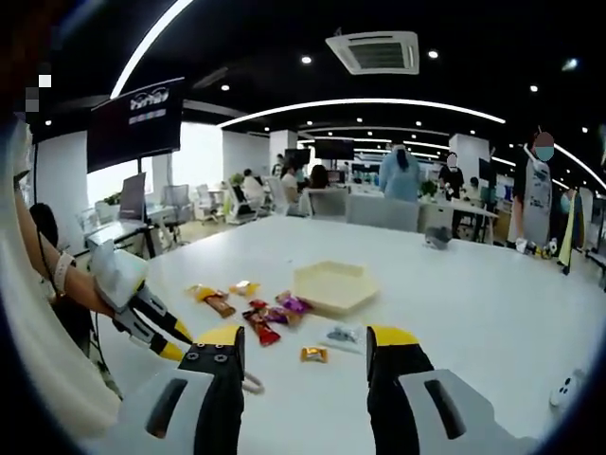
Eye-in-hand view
Along the camera's viewing axis, the surface at (257, 196) is 3.52 m out.
The difference in camera distance, the surface at (369, 223) minus the surface at (144, 306), is 0.99 m.
The nearer to the camera, of the surface at (415, 214) and the surface at (297, 137), is the surface at (415, 214).
The 3D distance between the surface at (438, 207) and the surface at (415, 214) comes to 1.57 m.
